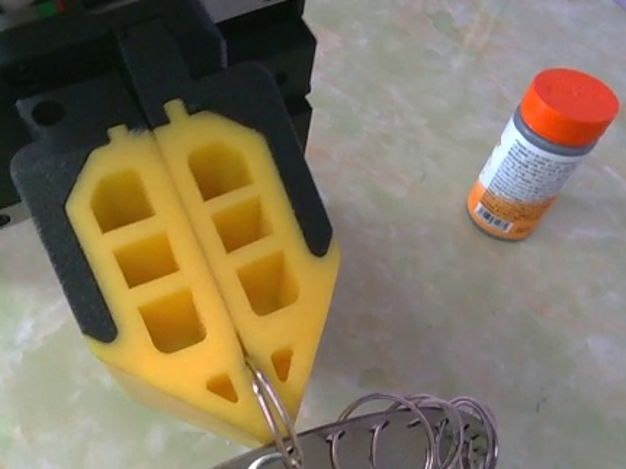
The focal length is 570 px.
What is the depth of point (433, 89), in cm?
50.3
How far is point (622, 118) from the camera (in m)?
0.50
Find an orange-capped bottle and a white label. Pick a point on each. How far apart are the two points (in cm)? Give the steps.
Orange-capped bottle: pixel (567, 109), depth ≈ 32.4 cm
White label: pixel (522, 172), depth ≈ 35.9 cm
Offset across the image ≈ 3.0 cm
Depth offset = 35.9 - 32.4 = 3.5 cm
Straight-line distance = √(offset across the image² + depth offset²) = √(3.0² + 3.5²) = 4.6 cm
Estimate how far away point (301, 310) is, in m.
0.11
